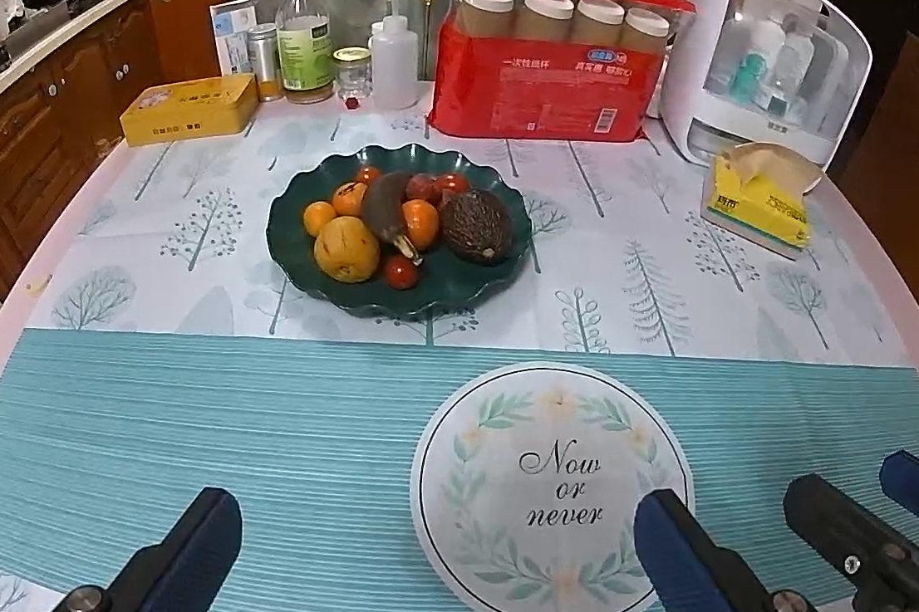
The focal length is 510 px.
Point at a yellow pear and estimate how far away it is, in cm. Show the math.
Location: (346, 249)
Opposite edges: (313, 249), (380, 249)
Apparent size = 380 - 313 = 67 px
Actual size: about 5.3 cm
Depth = focal length * actual size / apparent size = 510 * 5.3 / 67 = 40.3 cm
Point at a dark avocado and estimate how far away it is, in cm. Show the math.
Location: (477, 226)
Opposite edges: (440, 224), (513, 224)
Apparent size = 513 - 440 = 73 px
Actual size: about 6.0 cm
Depth = focal length * actual size / apparent size = 510 * 6.0 / 73 = 41.9 cm
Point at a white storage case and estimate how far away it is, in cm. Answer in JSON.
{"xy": [768, 58], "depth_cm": 50.2}
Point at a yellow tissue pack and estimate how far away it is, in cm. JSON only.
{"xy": [759, 199], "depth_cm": 46.8}
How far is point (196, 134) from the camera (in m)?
0.575
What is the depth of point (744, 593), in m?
0.070
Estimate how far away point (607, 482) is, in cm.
33.0
